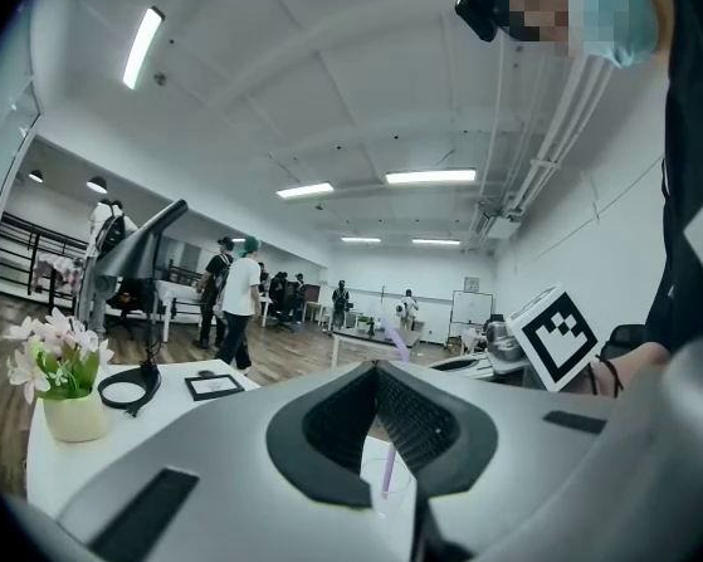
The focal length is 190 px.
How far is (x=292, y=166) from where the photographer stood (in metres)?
3.592

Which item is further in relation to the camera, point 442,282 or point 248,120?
point 442,282

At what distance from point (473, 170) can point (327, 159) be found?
263.6 cm

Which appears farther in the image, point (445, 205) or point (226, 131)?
point (445, 205)

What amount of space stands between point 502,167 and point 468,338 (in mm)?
3055

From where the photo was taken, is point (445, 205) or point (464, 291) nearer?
point (445, 205)

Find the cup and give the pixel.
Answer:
(371, 475)

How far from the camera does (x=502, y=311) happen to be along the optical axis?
150.41 inches

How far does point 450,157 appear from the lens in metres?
2.532

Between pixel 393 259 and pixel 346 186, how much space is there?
2408mm

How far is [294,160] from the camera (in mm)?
3400

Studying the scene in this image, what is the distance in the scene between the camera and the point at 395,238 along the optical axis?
5.328m

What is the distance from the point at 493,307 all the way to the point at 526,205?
11.368ft

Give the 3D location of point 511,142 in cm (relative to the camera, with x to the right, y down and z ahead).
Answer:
(233.1, -204.2, 181.7)

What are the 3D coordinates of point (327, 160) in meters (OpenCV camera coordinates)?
(-0.502, -2.344, 3.288)

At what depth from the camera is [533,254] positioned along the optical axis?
243.3 centimetres

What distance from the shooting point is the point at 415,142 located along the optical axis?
2.458 meters

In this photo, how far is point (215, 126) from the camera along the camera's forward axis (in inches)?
96.84
